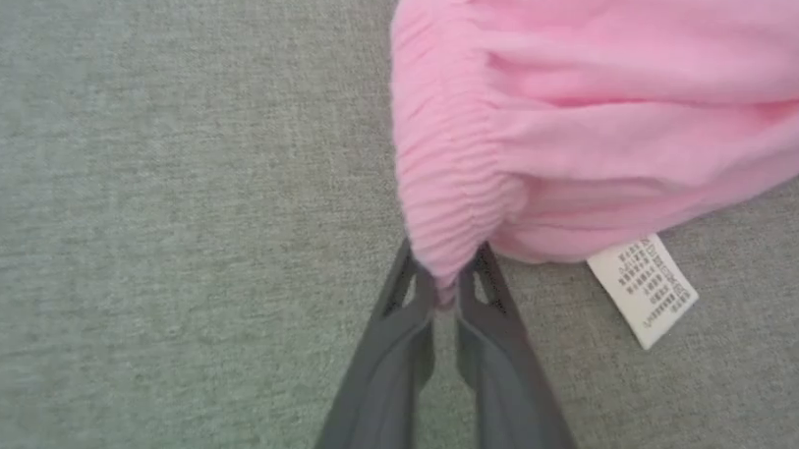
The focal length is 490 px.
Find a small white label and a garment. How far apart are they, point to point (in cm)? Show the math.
Small white label: pixel (637, 271), depth ≈ 12.7 cm
Garment: pixel (676, 14), depth ≈ 10.9 cm
Gap in the image plane ≈ 6.2 cm
Depth gap = 12.7 − 10.9 = 1.8 cm
Total distance = √(gap in the image plane² + depth gap²) = √(6.2² + 1.8²) = 6.5 cm
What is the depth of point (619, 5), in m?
0.107
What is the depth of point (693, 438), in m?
0.117
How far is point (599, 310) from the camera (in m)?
0.125
